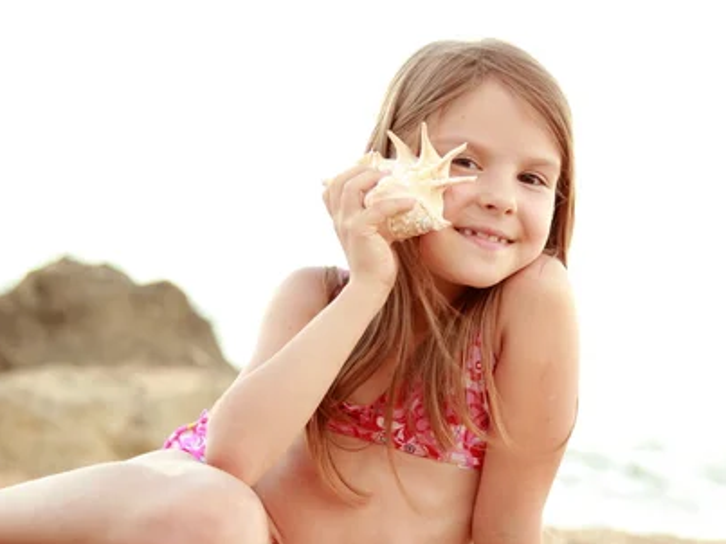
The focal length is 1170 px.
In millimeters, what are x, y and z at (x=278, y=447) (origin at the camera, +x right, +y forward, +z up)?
(-173, 2375, -358)

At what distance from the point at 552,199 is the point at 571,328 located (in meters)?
0.30

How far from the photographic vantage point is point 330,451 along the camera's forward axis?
267 centimetres

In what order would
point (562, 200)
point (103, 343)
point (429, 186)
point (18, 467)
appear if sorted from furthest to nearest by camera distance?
point (103, 343), point (18, 467), point (562, 200), point (429, 186)

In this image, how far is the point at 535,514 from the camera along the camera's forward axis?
2.70 metres

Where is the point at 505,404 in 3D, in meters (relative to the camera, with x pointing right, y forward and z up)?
(0.32, 2.65, -0.30)

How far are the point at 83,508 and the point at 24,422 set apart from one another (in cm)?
563

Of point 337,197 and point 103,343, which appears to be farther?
point 103,343

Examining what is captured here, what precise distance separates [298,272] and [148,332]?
262 inches

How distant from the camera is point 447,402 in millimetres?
2646

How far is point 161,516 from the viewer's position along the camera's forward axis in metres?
2.21

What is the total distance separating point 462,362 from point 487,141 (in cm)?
50

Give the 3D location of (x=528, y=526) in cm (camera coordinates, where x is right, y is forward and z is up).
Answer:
(38, 268, -58)

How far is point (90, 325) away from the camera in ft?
30.1

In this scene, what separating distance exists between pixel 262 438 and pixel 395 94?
929mm

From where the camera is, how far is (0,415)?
7.66m

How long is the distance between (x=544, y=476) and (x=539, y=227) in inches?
22.5

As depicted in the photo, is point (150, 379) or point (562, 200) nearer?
point (562, 200)

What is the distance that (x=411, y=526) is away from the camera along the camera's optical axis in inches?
104

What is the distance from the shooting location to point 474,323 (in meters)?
2.66

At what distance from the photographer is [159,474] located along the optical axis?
2299 millimetres

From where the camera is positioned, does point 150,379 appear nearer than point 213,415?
No

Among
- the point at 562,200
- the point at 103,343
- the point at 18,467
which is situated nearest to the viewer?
the point at 562,200
